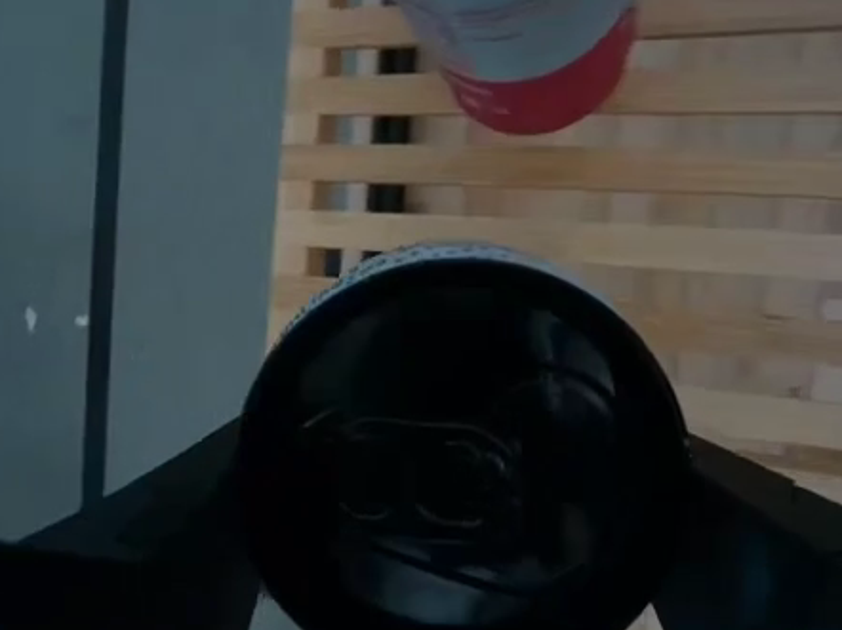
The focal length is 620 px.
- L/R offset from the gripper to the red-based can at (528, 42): Right 0.019 meters
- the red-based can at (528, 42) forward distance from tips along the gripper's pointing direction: 0.063 meters
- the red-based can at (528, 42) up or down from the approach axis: Up
